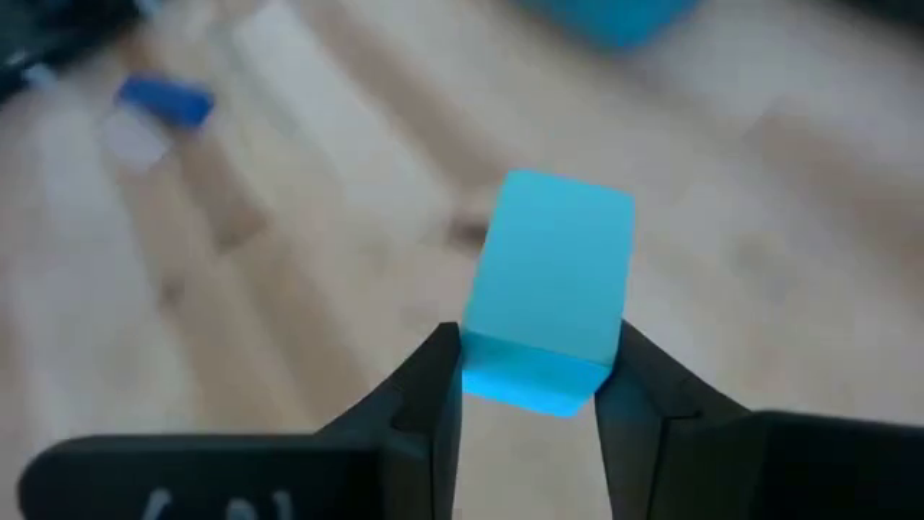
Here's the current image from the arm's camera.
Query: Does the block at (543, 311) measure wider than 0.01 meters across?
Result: yes
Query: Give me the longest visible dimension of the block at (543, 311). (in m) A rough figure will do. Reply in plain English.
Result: Along its longest axis, the block at (543, 311) measures 0.05 meters.
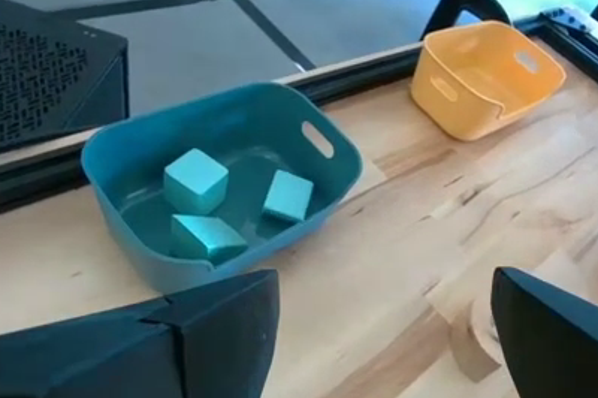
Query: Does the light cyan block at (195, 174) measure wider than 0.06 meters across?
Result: no
